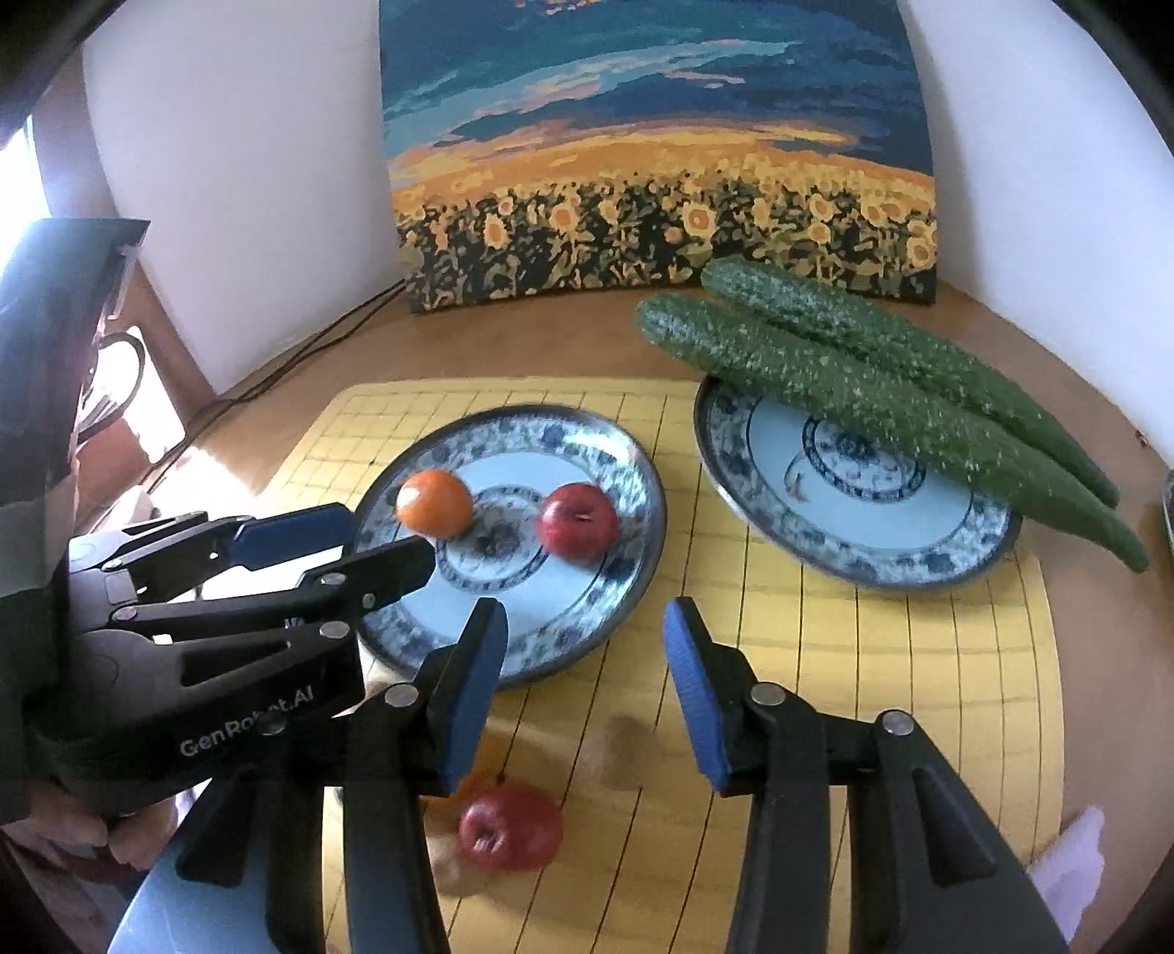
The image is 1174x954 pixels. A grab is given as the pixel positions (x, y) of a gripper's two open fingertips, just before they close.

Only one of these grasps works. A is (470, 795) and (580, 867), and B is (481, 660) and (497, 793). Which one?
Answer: A

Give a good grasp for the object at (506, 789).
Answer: [[515, 757], [531, 897]]

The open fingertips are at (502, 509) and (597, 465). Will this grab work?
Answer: No

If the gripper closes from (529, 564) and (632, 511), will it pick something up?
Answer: Yes

